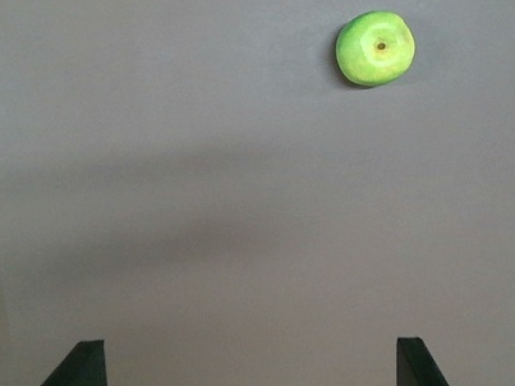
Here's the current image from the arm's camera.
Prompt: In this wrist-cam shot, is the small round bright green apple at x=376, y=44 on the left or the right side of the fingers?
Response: right

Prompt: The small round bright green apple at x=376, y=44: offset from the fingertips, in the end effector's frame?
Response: Right by 11.0 centimetres, up by 14.7 centimetres, forward by 36.7 centimetres.

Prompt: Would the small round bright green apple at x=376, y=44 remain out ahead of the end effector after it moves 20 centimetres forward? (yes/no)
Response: Yes.

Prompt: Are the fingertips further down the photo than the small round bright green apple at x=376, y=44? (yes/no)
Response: Yes.

